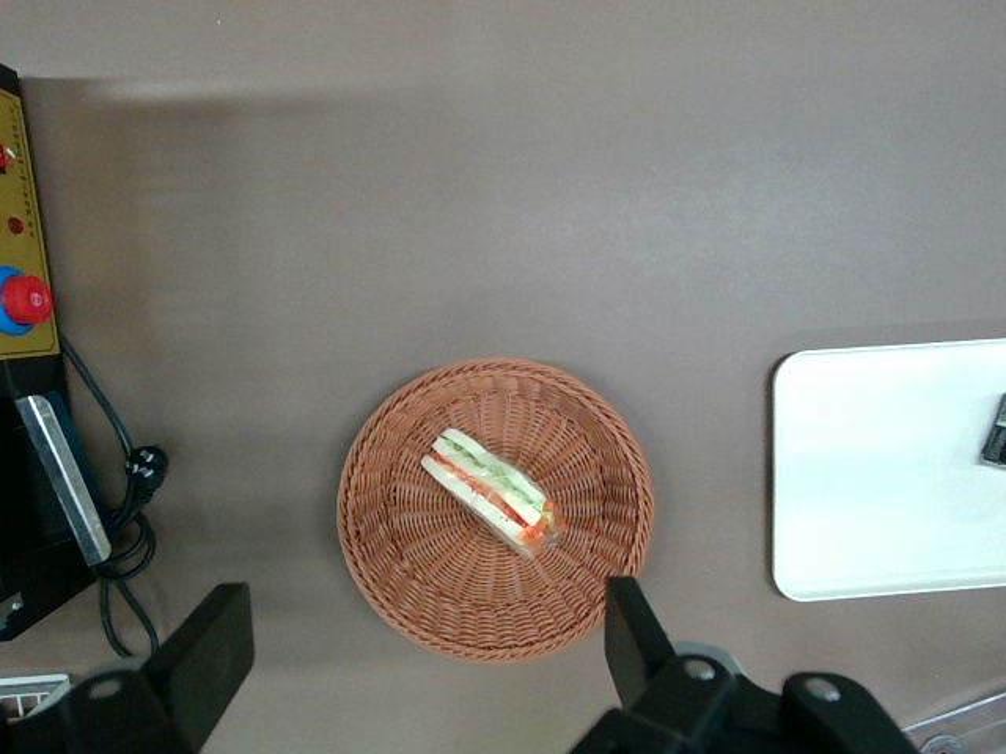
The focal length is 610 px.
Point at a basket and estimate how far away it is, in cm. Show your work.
Pixel: (395, 558)
Edge pixels: (337, 510), (653, 510)
Size in pixels = 653 - 337 = 316 px
Real size ≈ 29.4 cm
Distance from the camera = focal length · real size / size in pixels = 610 · 29.4 / 316 = 56.8 cm
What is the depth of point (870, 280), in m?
0.608
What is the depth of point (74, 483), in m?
0.512
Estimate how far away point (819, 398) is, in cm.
61.8
